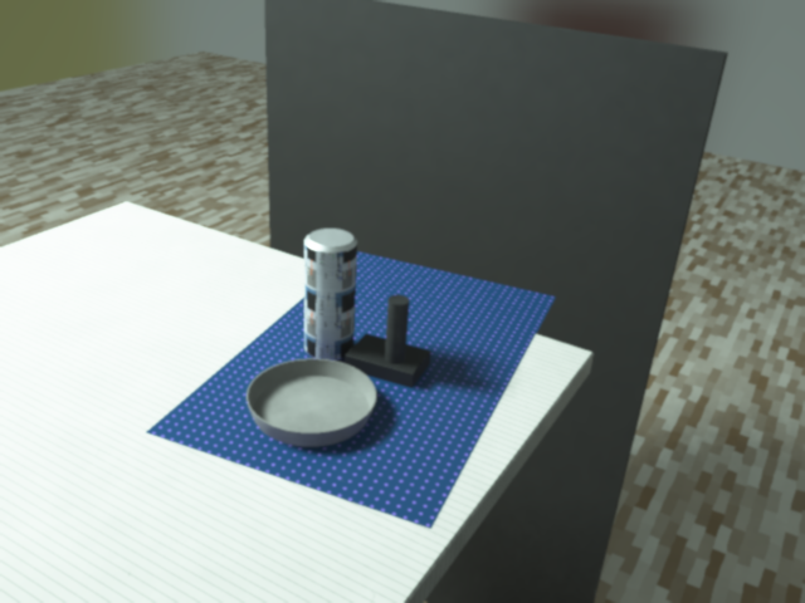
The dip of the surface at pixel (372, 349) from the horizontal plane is 0°.
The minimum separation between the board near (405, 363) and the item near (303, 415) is 19 mm.
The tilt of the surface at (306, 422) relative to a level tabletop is 0°.
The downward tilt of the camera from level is 28°.
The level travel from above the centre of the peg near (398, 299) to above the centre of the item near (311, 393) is 107 mm.
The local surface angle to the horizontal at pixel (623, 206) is 90°.
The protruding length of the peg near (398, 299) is 70 mm.
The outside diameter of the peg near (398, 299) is 21 mm.
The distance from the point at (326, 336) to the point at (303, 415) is 102 mm.
